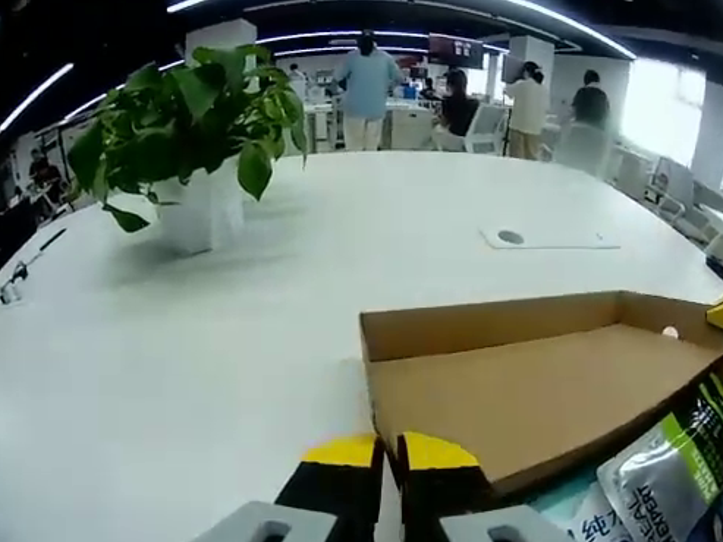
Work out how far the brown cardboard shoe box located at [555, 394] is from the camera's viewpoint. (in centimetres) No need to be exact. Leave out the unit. 16
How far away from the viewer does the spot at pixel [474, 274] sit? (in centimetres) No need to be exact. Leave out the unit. 35
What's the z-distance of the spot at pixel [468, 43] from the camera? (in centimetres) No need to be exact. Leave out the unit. 238
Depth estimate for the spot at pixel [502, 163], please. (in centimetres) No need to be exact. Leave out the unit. 85
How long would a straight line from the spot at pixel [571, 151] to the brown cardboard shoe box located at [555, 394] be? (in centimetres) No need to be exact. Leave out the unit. 267
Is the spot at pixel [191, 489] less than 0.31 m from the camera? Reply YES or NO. YES
